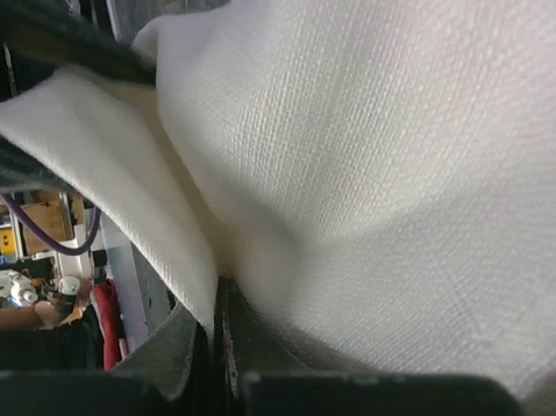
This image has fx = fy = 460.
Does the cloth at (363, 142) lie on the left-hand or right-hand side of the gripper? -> Right, judging by the image.
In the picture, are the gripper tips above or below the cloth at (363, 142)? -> The gripper tips appear below the cloth at (363, 142) in the picture.
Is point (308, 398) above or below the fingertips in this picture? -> Point (308, 398) appears below the fingertips in the picture.
